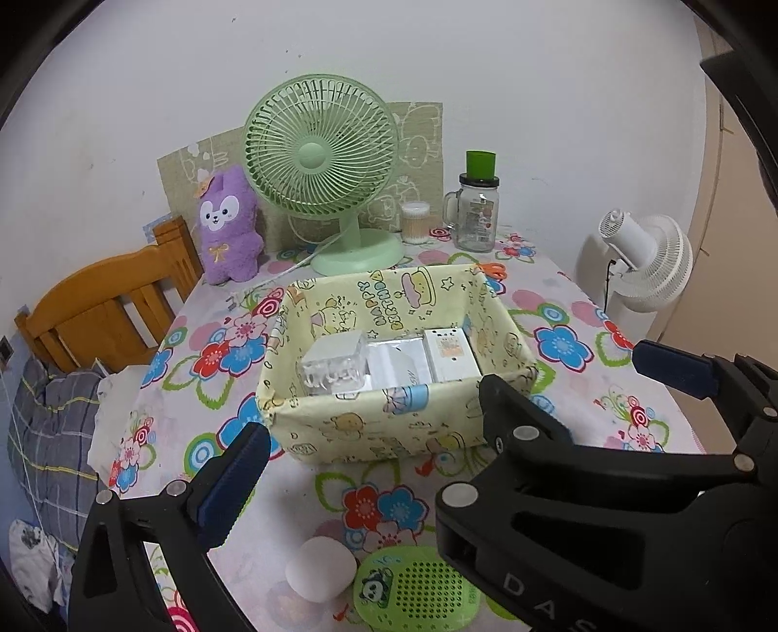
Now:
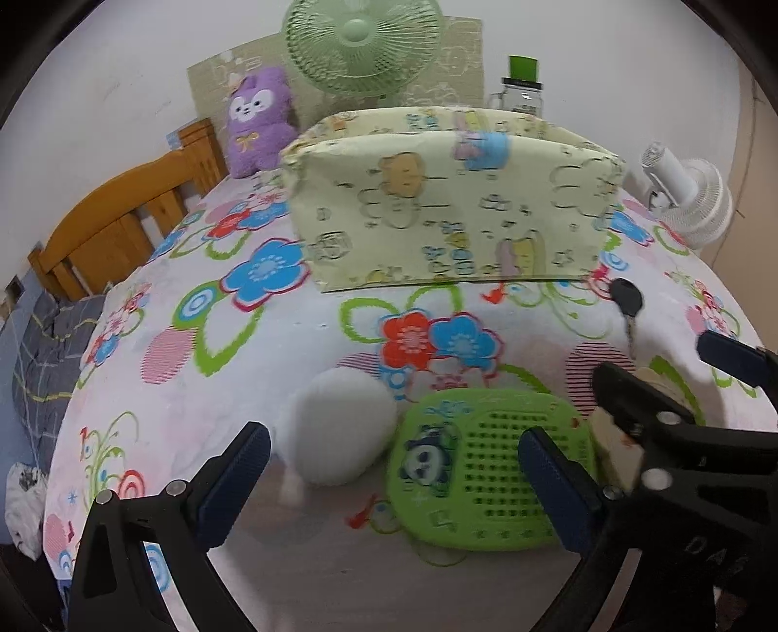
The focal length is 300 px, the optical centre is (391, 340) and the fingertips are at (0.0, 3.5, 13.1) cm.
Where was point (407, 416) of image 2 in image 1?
[363, 564]
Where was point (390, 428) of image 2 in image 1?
[352, 573]
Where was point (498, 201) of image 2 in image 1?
[422, 424]
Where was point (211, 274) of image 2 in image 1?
[207, 424]
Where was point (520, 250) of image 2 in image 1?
[444, 441]
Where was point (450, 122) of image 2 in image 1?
[398, 286]
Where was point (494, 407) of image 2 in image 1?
[415, 558]
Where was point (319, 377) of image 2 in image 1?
[304, 544]
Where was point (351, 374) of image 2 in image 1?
[327, 543]
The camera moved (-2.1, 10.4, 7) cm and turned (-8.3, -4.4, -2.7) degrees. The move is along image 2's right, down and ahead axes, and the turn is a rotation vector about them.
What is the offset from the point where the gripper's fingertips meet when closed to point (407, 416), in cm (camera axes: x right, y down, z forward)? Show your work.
Match in image 1: (363, 564)
Lens distortion: too large to triangulate
Estimated depth ≈ 12.8 cm
Right of the camera = (x - centre x) × depth / focal length = (407 - 391) × 12.8 / 300 = 0.7 cm
Down from the camera = (y - centre y) × depth / focal length = (416 - 340) × 12.8 / 300 = 3.2 cm
Offset = (right, down, depth) - fingertips = (0.7, 3.2, 12.8) - (0.0, 3.5, 13.1) = (0.7, -0.3, -0.3) cm
Between the fingers? yes
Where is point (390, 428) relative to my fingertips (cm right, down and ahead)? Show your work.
Match in image 1: (352, 573)
Lens distortion: too large to triangulate
Estimated depth ≈ 12.1 cm
Right of the camera ≈ 0.0 cm
Down from the camera ≈ 3.7 cm
Offset = (right, down, depth) - fingertips = (0.0, 3.7, 12.1) - (0.0, 3.5, 13.1) = (0.0, 0.2, -1.0) cm
Between the fingers? yes
